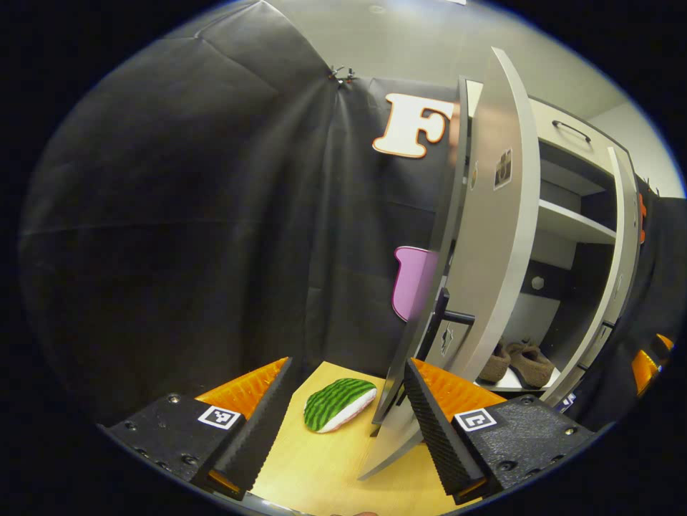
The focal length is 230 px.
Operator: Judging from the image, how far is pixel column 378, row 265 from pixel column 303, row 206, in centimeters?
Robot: 31.3 cm
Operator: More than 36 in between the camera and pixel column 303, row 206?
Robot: no
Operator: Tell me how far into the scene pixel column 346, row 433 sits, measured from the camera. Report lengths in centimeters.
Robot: 42.9 cm
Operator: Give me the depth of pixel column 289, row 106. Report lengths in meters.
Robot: 0.478 m
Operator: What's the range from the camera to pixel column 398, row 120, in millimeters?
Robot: 635 mm
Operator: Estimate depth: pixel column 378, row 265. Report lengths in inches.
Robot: 28.5 in
